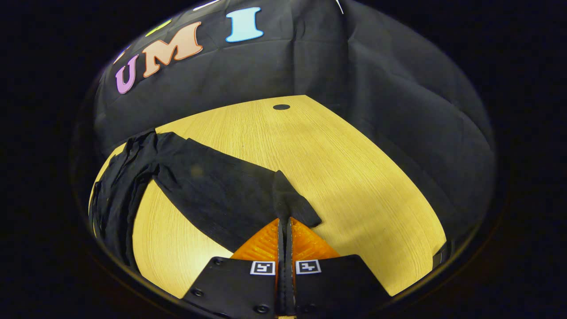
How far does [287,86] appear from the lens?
522mm

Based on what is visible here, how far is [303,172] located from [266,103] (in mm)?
386

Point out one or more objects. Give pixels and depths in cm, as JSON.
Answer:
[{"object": "light wooden bench", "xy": [345, 169], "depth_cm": 21.5}]

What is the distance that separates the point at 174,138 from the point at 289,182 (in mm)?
352

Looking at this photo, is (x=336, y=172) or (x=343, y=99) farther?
(x=343, y=99)

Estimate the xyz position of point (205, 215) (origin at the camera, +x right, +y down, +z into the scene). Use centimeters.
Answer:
(-9.6, 6.2, 16.2)

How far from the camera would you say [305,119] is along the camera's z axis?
350mm

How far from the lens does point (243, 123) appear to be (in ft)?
1.16

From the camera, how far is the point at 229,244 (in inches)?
5.36

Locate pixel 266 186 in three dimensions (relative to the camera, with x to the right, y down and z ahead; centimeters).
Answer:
(-1.9, 1.9, 19.3)

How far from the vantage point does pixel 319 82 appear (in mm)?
519

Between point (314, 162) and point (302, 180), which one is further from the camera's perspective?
point (314, 162)

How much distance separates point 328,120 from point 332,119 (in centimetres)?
1.2

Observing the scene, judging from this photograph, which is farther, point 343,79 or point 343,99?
point 343,99

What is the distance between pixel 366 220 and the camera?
149 millimetres

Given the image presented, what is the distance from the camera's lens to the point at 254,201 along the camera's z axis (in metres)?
0.18

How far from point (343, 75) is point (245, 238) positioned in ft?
2.54

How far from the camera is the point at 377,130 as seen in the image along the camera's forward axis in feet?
1.82
